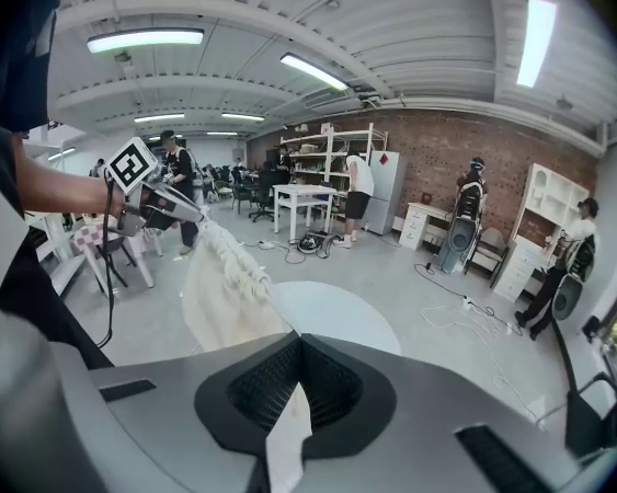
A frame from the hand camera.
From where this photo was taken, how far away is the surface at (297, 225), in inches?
119.8 inches
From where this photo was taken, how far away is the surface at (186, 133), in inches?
169.7 inches
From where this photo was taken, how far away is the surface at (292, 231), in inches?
89.5 inches
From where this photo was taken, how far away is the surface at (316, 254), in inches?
84.3 inches
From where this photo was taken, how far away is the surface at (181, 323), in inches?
39.8 inches
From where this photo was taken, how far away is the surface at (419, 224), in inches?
93.9 inches
